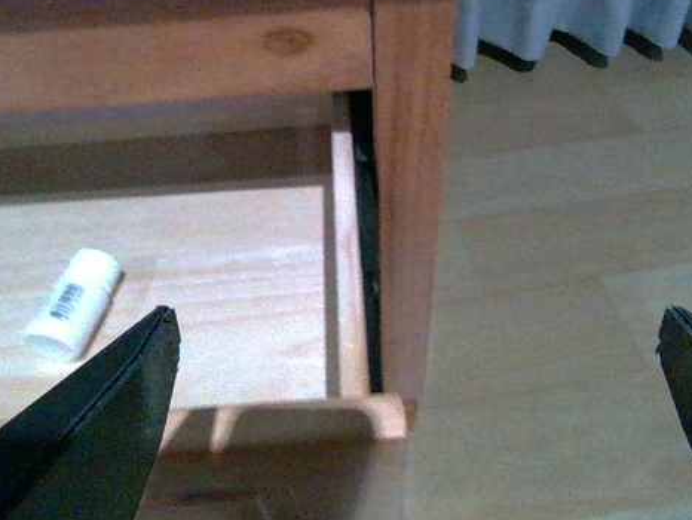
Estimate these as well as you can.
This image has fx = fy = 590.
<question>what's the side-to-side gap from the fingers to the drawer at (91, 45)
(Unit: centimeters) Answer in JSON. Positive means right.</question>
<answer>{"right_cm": -13.5}</answer>
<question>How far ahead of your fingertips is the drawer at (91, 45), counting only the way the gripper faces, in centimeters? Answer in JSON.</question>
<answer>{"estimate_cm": 19.1}</answer>
